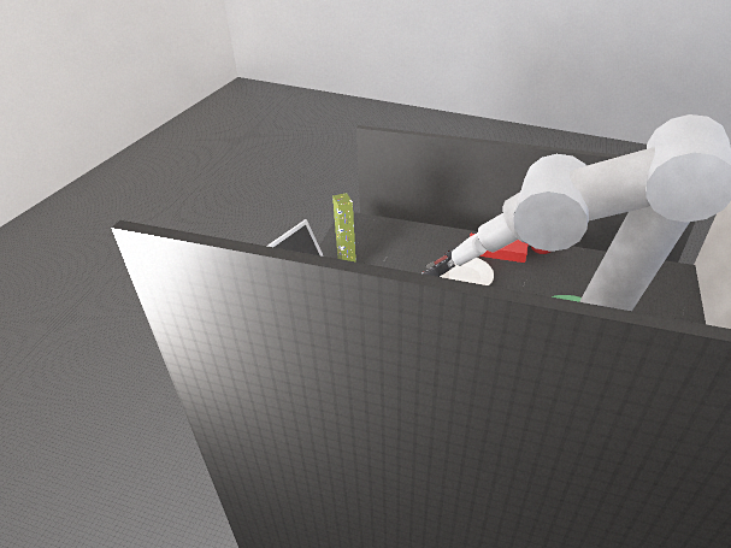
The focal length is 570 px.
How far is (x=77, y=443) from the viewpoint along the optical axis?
2.175 meters

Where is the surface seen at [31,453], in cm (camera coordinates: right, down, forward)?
(-126.6, 68.1, 214.9)

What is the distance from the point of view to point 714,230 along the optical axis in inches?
54.48

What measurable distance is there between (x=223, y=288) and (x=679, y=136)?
0.675 metres

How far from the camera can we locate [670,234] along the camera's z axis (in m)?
0.859

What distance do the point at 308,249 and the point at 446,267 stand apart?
0.446 metres

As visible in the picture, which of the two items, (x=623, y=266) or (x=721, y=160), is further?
(x=623, y=266)

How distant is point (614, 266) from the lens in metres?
0.935

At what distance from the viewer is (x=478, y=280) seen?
4.792ft

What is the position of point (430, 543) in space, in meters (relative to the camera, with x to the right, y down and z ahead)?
(0.126, 0.525, 1.106)

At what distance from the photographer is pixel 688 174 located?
77.2cm

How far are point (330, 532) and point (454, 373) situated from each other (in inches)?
25.44

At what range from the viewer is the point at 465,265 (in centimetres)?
150.4

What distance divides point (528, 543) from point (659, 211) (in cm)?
60.2

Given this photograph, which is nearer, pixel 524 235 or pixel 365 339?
pixel 365 339

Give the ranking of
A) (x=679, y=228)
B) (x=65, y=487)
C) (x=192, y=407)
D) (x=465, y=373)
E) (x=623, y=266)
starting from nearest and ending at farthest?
1. (x=465, y=373)
2. (x=679, y=228)
3. (x=623, y=266)
4. (x=192, y=407)
5. (x=65, y=487)

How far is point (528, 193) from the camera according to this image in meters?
0.875
